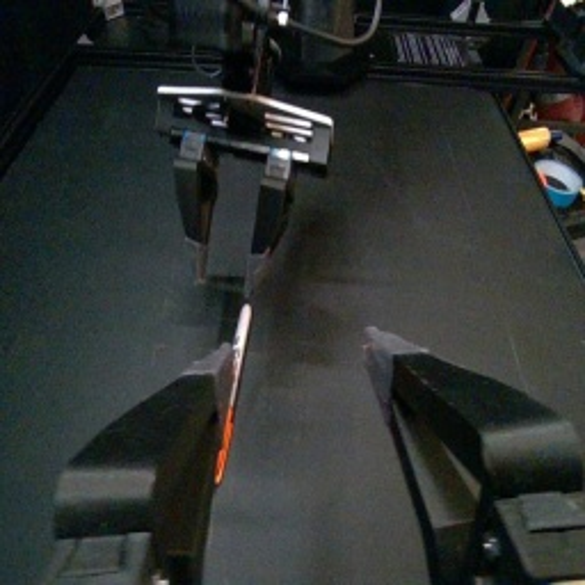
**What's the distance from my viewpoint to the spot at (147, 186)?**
Somewhere near 17.9 inches.

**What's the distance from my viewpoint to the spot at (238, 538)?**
Somewhere near 10.5 inches.

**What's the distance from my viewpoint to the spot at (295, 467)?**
Somewhere near 11.5 inches.

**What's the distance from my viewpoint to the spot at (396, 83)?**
Somewhere near 23.9 inches.

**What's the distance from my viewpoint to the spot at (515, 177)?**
Somewhere near 19.4 inches.

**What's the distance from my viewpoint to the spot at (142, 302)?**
Somewhere near 14.4 inches.

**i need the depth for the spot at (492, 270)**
Its depth is about 15.9 inches.

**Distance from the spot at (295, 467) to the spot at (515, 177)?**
Estimated: 17.0 inches.

